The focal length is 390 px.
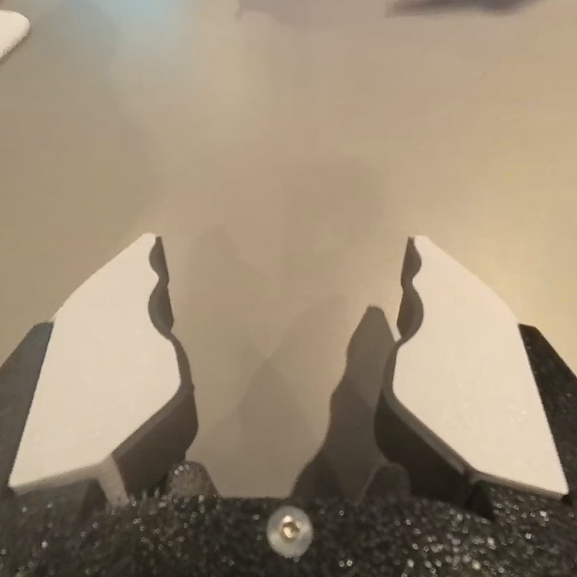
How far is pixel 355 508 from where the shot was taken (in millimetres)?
54

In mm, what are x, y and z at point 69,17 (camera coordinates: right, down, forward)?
(-184, -228, 306)

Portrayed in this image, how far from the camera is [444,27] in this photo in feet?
0.829

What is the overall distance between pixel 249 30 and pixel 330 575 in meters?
0.321

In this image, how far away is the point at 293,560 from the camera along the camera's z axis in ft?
0.166

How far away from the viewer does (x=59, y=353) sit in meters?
0.080

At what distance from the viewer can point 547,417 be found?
71 millimetres

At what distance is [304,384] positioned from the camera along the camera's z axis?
0.527 ft

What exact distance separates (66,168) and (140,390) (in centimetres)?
20.9

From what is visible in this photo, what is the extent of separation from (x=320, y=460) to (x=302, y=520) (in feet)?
0.329

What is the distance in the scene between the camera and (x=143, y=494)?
72mm

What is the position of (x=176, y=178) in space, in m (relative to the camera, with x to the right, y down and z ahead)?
(-0.064, -0.064, 0.216)

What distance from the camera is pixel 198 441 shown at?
0.155m

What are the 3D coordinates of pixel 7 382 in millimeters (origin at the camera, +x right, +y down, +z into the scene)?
(-53, 17, 74)

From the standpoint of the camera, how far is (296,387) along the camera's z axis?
161 mm
